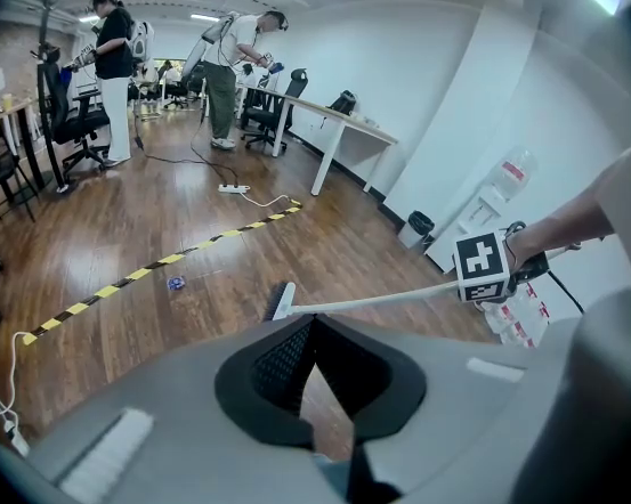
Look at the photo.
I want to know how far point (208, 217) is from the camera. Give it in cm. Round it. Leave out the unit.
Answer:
96
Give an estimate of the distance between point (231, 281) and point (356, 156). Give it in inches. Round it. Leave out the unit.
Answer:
87
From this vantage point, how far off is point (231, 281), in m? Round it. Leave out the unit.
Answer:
0.77
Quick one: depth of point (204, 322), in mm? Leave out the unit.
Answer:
610
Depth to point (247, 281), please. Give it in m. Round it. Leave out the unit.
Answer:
0.80
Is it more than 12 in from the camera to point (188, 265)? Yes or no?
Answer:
Yes
